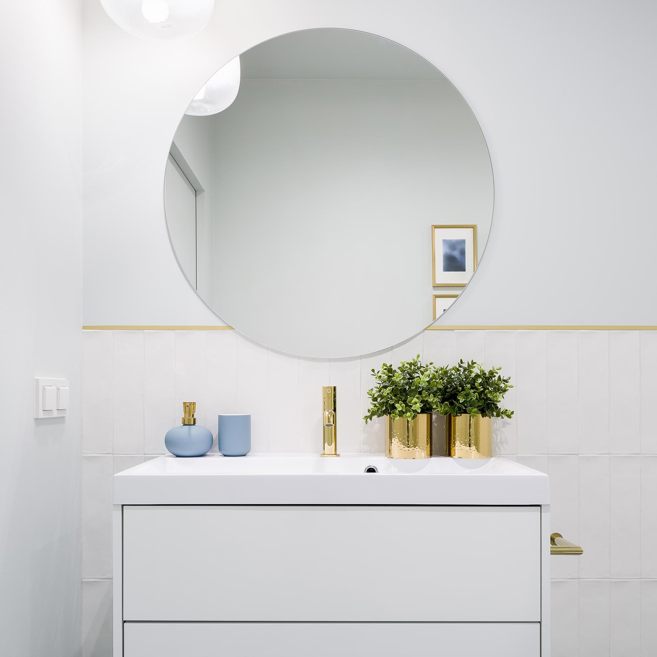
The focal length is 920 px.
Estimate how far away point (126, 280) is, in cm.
212.3
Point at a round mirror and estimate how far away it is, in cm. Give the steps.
Location: (329, 194)
Edge pixels: (272, 347), (385, 39)
Span in pixels = sqrt((385 - 272)^2 + (347 - 39)^2) = 328 px
Real span ≈ 75.6 cm
Depth = focal length * real span / span in pixels = 920 * 75.6 / 328 = 212.0 cm
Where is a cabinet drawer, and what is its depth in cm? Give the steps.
Location: (333, 565)
Edge pixels: (123, 561), (540, 561)
Span in pixels = 540 - 123 = 417 px
Real span ≈ 78.6 cm
Depth = focal length * real span / span in pixels = 920 * 78.6 / 417 = 173.4 cm
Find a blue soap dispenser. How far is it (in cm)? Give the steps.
Location: (188, 435)
Edge pixels: (187, 455), (190, 401)
Span in pixels = sqrt((190 - 187)^2 + (455 - 401)^2) = 54 px
Real span ≈ 11.9 cm
Depth = focal length * real span / span in pixels = 920 * 11.9 / 54 = 202.7 cm
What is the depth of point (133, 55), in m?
2.142
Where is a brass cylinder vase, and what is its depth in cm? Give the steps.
Location: (470, 437)
Edge pixels: (450, 421), (492, 452)
Span in pixels = sqrt((492 - 450)^2 + (452 - 421)^2) = 52 px
Real span ≈ 11.2 cm
Depth = focal length * real span / span in pixels = 920 * 11.2 / 52 = 198.2 cm
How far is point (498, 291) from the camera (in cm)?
213.2
